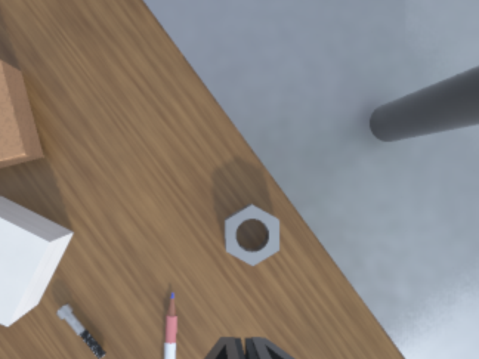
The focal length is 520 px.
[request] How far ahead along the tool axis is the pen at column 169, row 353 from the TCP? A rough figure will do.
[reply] 9 inches ahead.
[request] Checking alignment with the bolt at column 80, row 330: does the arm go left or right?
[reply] Left.
